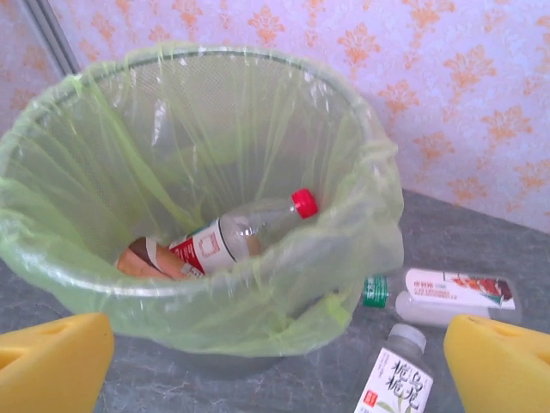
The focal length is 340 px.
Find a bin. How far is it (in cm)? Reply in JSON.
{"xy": [371, 159], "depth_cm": 21.3}
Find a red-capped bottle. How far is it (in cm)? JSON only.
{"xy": [236, 237], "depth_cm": 36.0}
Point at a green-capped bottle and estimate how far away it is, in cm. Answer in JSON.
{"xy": [448, 291], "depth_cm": 39.0}
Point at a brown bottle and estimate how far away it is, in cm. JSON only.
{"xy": [146, 257], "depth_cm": 32.7}
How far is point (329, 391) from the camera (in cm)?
38.1
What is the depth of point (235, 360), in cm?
36.6
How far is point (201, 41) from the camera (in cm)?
56.6
